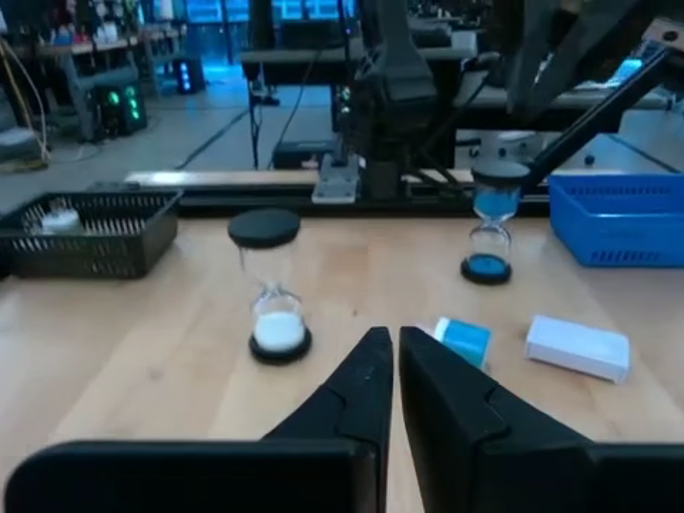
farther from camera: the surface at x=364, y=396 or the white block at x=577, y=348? white block at x=577, y=348
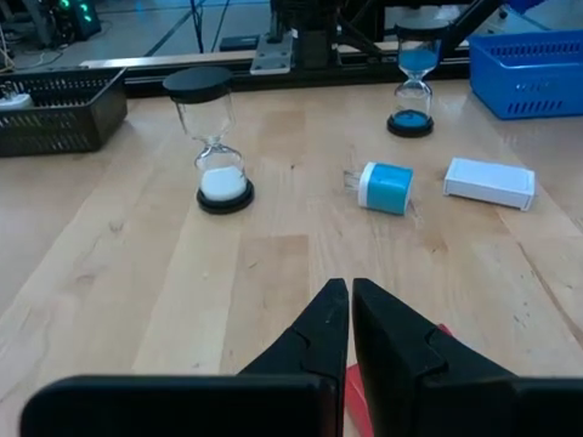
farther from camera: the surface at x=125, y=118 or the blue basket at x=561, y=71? surface at x=125, y=118
